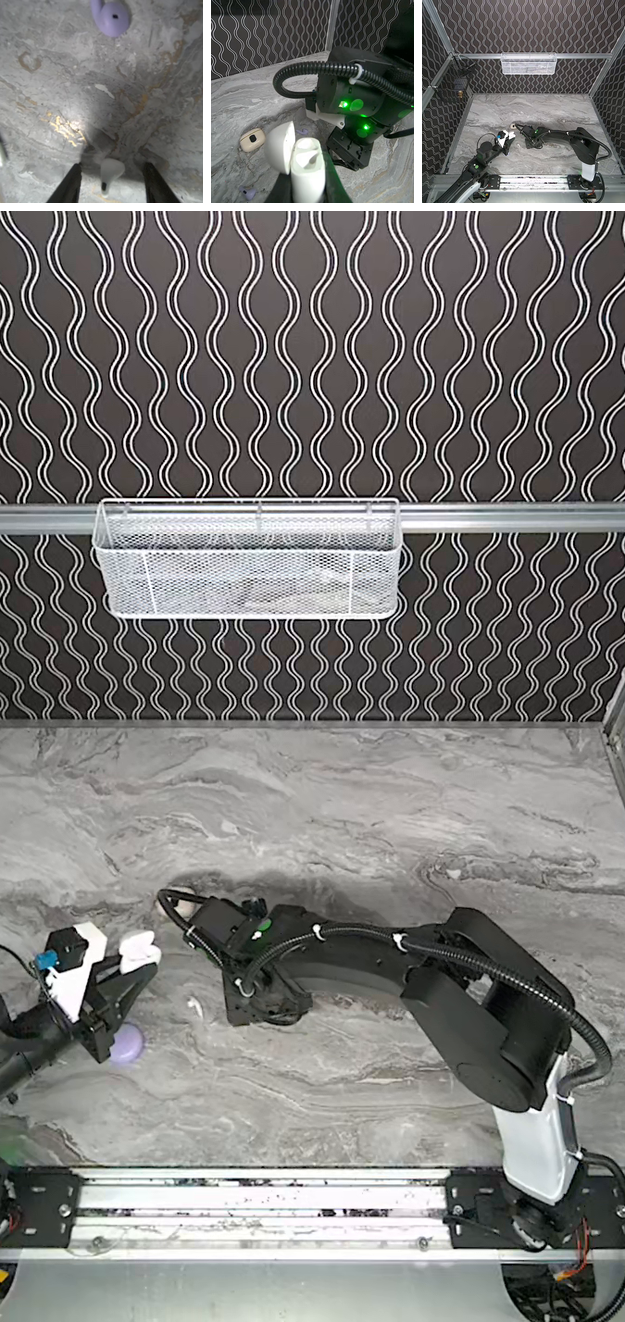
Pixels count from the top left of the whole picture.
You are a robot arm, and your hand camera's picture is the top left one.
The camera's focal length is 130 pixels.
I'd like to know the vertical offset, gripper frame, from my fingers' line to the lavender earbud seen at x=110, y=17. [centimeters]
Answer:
9.0 centimeters up relative to the gripper axis.
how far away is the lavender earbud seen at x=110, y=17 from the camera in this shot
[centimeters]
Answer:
I'd estimate 6.5 centimeters.
